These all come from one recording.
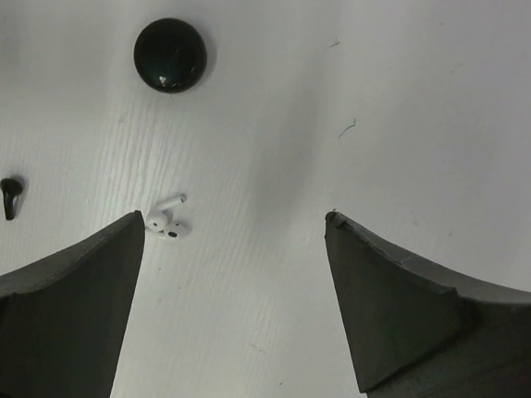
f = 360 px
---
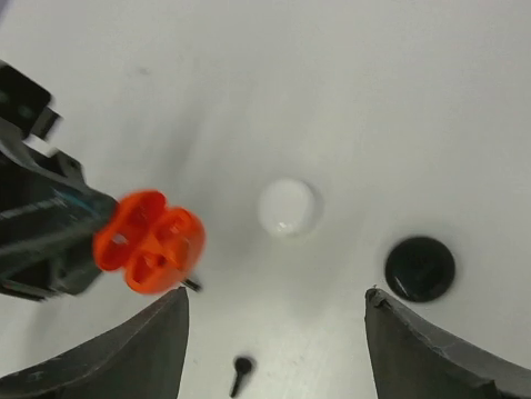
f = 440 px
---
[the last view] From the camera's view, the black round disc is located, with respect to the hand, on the right.
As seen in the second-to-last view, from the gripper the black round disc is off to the left.
